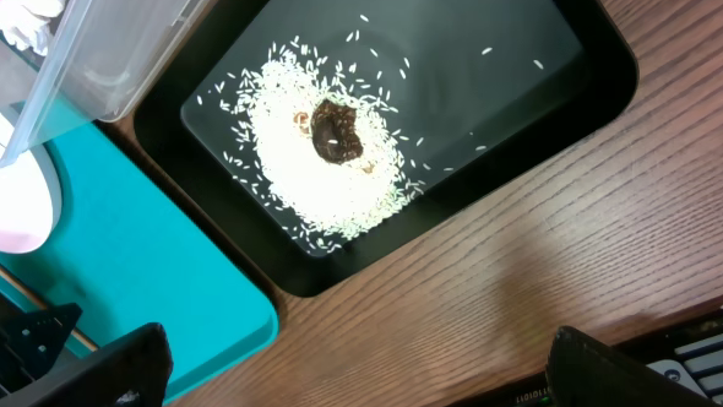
What's the distance from my viewpoint to the spot at <431, 171> (centimetres)? A rough figure will do.
about 28 centimetres
The spot at <550, 341> and the spot at <208, 374>: which one is nearer to the camera?
the spot at <550, 341>
what's the real distance the spot at <208, 374> to the spot at <517, 372>
(Unit: centimetres) A rough figure will do.
about 32 centimetres
Less than 70 centimetres from the camera: is that where the spot at <517, 372> is? (yes/no)
yes
How far is the spot at <444, 370> located from the spot at <555, 180> (centimetres)? A rough figure will do.
about 21 centimetres
Is it the spot at <21, 248> or the spot at <555, 180> that's closer to the camera?
the spot at <555, 180>
What's the distance to the spot at <444, 370> from the camera position (centimetres)? A rough figure will do.
about 37 centimetres
